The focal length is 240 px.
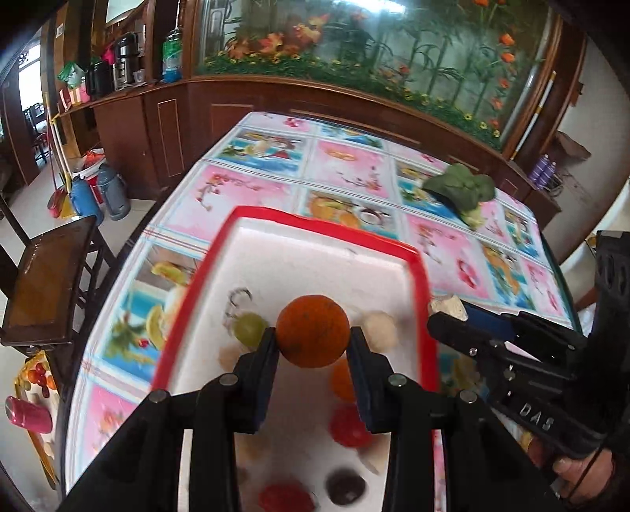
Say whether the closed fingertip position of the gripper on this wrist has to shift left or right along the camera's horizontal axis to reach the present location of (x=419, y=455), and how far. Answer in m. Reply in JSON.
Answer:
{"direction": "right", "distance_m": 0.029}

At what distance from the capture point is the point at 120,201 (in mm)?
1047

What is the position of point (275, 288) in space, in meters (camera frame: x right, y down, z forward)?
(-0.032, 0.015, 0.213)

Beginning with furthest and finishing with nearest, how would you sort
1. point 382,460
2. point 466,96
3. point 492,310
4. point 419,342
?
1. point 466,96
2. point 492,310
3. point 419,342
4. point 382,460

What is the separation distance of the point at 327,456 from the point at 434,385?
0.319 feet

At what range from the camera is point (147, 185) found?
1.140 meters

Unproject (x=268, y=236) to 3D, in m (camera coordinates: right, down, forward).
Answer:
(-0.044, -0.036, 0.246)

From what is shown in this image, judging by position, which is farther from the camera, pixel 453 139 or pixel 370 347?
pixel 453 139

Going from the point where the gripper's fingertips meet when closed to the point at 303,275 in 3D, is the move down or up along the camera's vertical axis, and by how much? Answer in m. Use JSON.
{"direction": "up", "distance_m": 0.031}

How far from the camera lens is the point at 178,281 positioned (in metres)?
0.195

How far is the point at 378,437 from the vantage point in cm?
13.7

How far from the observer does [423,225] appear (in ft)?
1.038

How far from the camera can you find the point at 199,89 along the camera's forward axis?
84.0 centimetres

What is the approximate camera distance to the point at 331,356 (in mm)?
107

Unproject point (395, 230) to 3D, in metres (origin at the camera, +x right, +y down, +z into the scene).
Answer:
(0.108, -0.053, 0.295)

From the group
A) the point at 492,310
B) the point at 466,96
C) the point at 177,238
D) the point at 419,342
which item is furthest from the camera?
the point at 466,96

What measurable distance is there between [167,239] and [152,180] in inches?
50.98

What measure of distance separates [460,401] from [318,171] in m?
0.339

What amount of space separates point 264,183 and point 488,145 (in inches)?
54.11

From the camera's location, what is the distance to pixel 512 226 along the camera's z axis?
399 millimetres

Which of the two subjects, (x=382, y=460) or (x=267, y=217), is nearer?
(x=382, y=460)

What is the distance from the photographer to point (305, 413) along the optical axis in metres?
0.156

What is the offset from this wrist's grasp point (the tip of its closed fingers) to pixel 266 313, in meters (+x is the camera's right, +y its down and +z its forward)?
(-0.038, 0.001, 0.068)

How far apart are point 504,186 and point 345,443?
1.577 meters

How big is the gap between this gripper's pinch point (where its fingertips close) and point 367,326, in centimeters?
6.2

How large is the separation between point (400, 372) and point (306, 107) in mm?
1150

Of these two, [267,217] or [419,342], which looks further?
[267,217]
